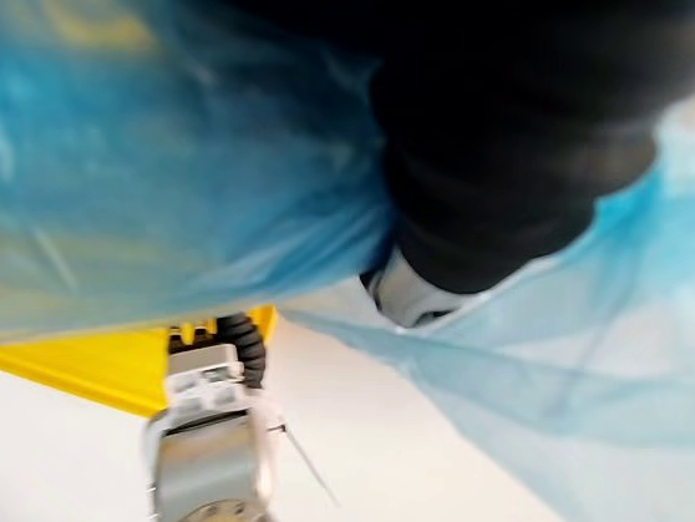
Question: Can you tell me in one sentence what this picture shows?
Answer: It is a blurry close-up of translucent blue plastic, with a black ribbed, sleeve-like shape at the top, a grey and white mechanical part at the bottom, and something bright yellow behind it on a pale surface.

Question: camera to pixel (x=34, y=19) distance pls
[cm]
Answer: about 7.3 centimetres

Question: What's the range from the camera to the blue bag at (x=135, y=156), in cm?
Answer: about 9.3 centimetres

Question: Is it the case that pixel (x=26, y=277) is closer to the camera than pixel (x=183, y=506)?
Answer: yep

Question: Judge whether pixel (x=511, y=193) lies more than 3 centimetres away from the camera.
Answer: yep

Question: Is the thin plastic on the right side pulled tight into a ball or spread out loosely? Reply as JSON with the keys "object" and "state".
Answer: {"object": "thin plastic on the right", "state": "spread out loosely"}

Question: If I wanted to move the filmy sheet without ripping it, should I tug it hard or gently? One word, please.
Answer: Gently

